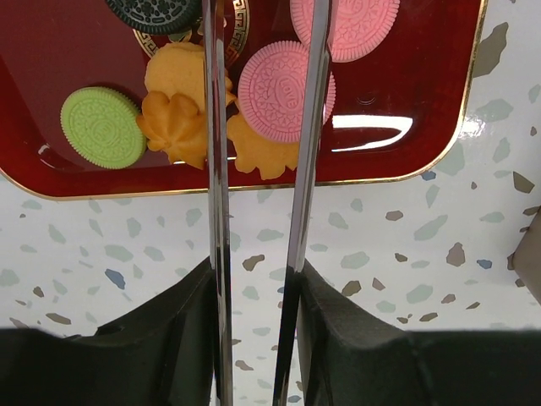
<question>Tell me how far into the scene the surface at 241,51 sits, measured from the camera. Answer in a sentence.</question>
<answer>The distance from the camera to the surface at 241,51 is 152 mm.</answer>
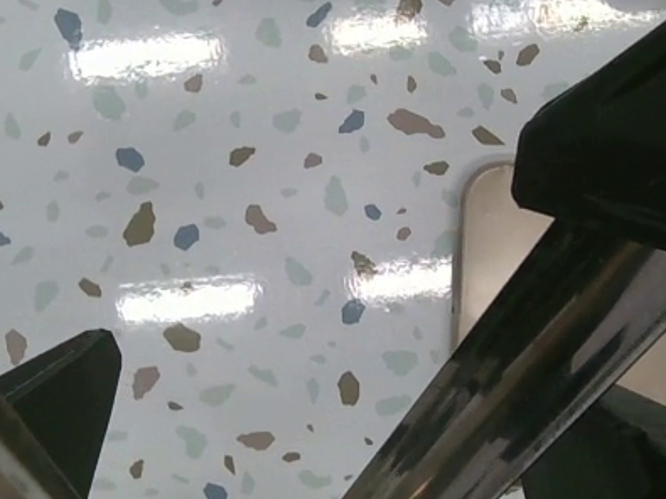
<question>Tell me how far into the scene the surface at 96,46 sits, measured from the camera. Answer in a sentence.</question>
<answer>The distance from the camera to the surface at 96,46 is 341 mm.</answer>
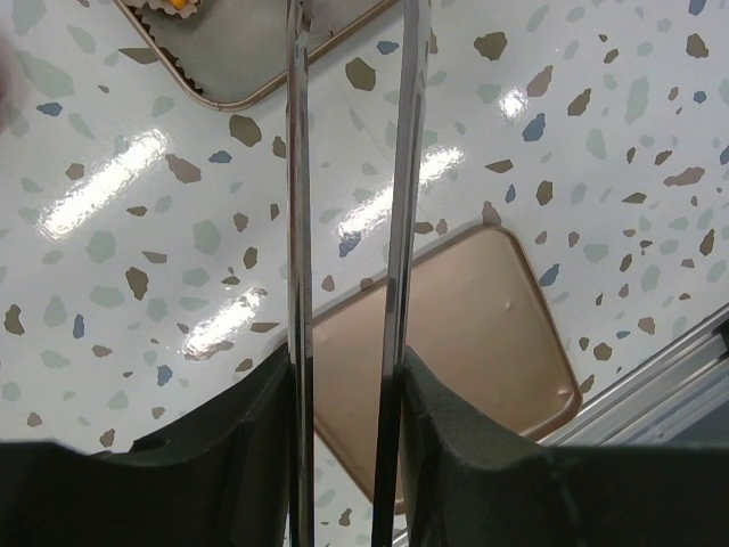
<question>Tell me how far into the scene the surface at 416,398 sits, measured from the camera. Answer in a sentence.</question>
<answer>The distance from the camera to the surface at 416,398 is 95 mm.</answer>
